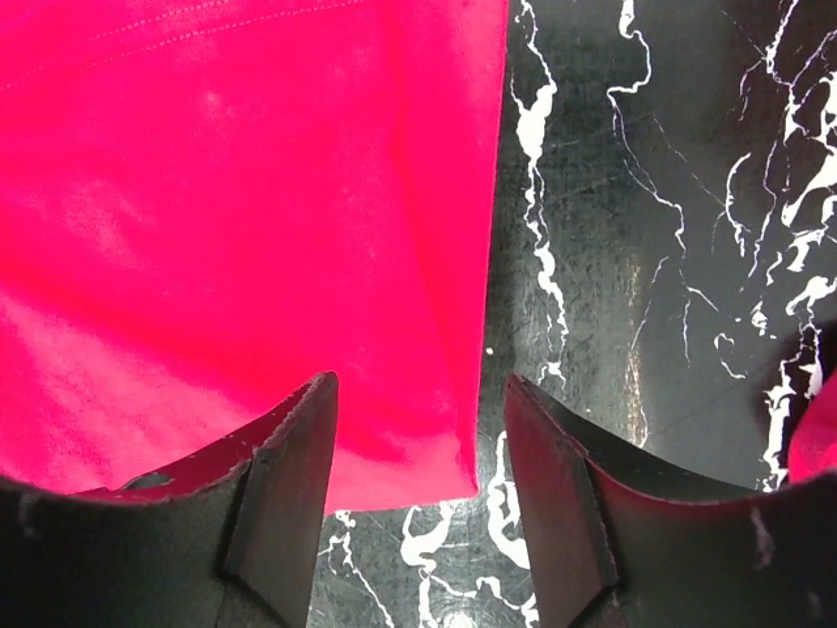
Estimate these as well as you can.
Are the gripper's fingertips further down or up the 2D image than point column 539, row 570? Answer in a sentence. In the 2D image, the gripper's fingertips appear further up.
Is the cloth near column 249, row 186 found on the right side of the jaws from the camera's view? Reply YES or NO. NO.
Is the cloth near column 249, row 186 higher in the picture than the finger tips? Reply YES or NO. YES.
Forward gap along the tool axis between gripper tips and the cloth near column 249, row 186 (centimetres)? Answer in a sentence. Counting only the direction the gripper points, the cloth near column 249, row 186 is ahead of the jaw tips by 7.3 cm.
